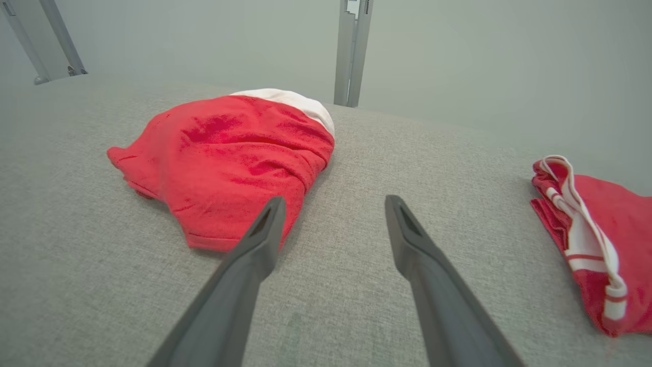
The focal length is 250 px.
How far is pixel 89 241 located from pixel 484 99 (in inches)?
29.42

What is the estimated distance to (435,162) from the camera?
283 millimetres

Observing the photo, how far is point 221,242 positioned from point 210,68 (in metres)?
0.768

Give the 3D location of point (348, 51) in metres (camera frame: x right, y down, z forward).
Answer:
(0.056, -0.325, 0.633)

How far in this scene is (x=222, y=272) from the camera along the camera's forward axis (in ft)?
0.238

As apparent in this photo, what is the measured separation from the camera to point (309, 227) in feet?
0.657

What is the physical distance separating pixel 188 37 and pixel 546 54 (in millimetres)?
906

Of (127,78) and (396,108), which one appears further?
(396,108)

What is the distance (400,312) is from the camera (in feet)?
0.516

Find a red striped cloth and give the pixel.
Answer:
(596,235)

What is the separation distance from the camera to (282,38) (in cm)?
65.1

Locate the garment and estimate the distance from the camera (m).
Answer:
[229, 158], 0.201 m

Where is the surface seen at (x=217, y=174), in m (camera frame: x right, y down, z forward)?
(-0.079, -0.005, 0.183)

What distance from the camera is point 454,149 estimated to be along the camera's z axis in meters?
0.312

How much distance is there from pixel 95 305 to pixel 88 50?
1.123 metres

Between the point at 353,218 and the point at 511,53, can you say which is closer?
the point at 353,218

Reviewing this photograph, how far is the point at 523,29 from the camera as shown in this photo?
1.664ft

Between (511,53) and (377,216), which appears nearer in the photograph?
(377,216)

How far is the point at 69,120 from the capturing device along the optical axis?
0.319 m
